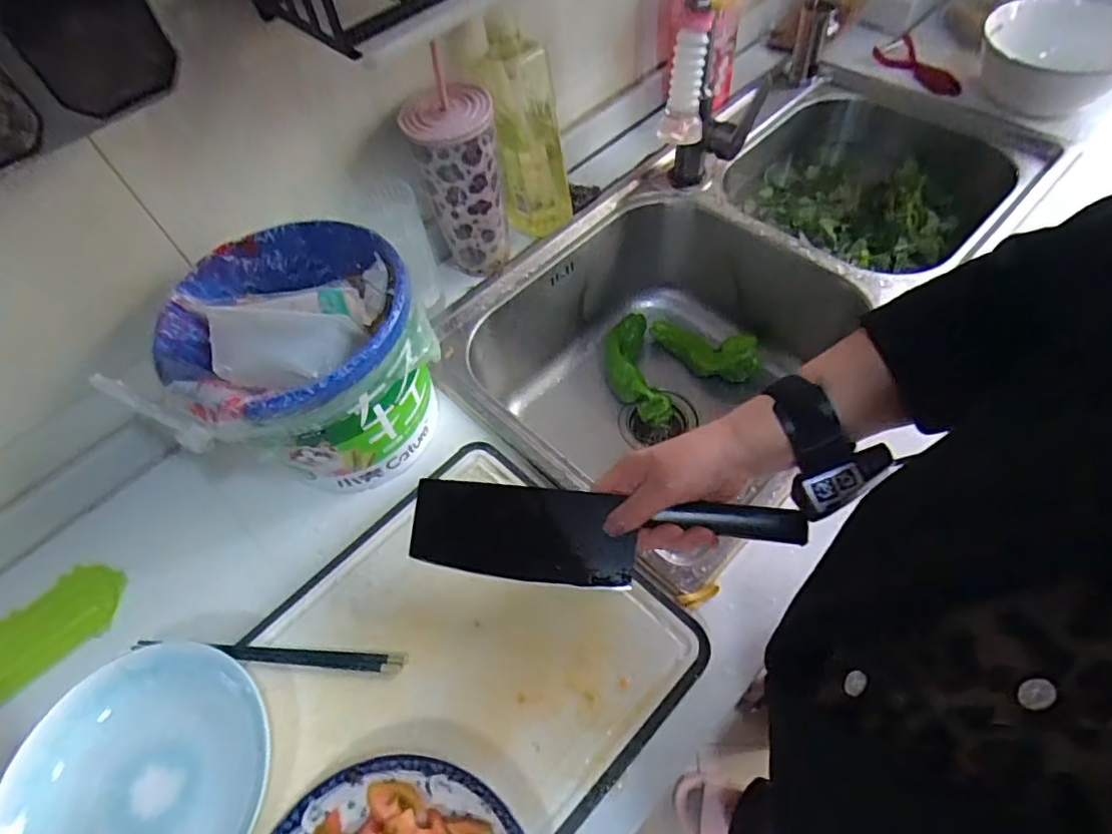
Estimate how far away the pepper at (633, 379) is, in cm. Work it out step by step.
Endpoints: (624, 316), (657, 426)
True size ≈ 16.9 cm
Size in the image = √((657 − 624)² + (426 − 316)²) = 115 px
Focal length ≈ 600 px
Distance from the camera = focal length × true size / size in the image = 600 × 16.9 / 115 = 88.2 cm
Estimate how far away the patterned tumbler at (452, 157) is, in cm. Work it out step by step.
Endpoints: (430, 42), (508, 254)
True size ≈ 25.8 cm
Size in the image = √((508 − 430)² + (254 − 42)²) = 226 px
Distance from the camera = focal length × true size / size in the image = 600 × 25.8 / 226 = 68.5 cm
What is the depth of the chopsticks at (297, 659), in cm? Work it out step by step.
Endpoints: (212, 647), (405, 659)
True size ≈ 16.2 cm
Size in the image = √((405 − 212)² + (659 − 647)²) = 193 px
Distance from the camera = focal length × true size / size in the image = 600 × 16.2 / 193 = 50.4 cm
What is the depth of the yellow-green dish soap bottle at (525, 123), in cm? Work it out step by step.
Endpoints: (497, 8), (542, 236)
True size ≈ 27.2 cm
Size in the image = √((542 − 497)² + (236 − 8)²) = 232 px
Distance from the camera = focal length × true size / size in the image = 600 × 27.2 / 232 = 70.3 cm
